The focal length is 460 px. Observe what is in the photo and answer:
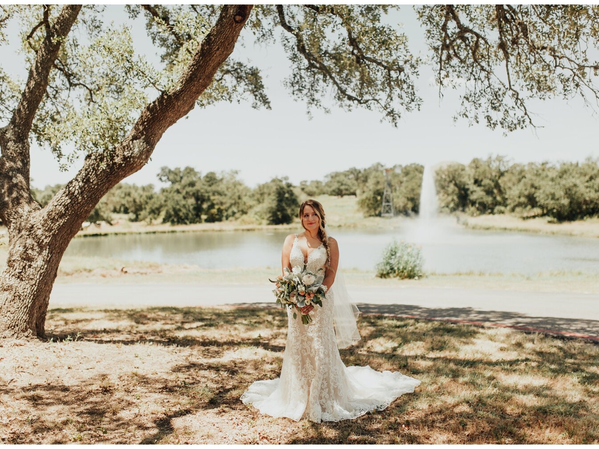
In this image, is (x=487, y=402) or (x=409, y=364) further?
(x=409, y=364)

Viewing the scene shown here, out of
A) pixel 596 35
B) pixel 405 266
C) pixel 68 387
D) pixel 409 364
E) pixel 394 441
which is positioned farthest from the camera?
pixel 405 266

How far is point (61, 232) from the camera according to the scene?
593 cm

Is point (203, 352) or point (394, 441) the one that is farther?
point (203, 352)

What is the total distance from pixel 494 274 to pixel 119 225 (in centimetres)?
4983

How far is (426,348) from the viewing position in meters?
6.49

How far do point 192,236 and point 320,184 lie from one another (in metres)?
28.4

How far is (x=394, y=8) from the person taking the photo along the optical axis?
8.74 meters

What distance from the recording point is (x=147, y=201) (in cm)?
6111

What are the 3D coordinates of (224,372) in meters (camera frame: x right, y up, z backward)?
(-0.89, -1.76, -5.46)

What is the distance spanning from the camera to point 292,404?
14.6 feet

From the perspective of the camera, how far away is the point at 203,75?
5902mm

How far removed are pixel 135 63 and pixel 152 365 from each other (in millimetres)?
3970

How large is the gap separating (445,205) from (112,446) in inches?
2582

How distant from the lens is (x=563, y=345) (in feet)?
21.5

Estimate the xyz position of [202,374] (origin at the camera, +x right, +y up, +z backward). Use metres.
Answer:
(-1.13, -1.75, -5.37)

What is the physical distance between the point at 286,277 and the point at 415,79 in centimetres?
659

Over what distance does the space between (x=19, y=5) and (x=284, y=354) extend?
772cm

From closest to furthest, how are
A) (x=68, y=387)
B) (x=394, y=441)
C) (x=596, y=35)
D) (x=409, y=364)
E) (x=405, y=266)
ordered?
(x=394, y=441), (x=68, y=387), (x=409, y=364), (x=596, y=35), (x=405, y=266)

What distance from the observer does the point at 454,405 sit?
450cm

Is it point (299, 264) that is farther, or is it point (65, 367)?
point (65, 367)

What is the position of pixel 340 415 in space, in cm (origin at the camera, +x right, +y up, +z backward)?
(39, -181, -431)

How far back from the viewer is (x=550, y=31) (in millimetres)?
8200
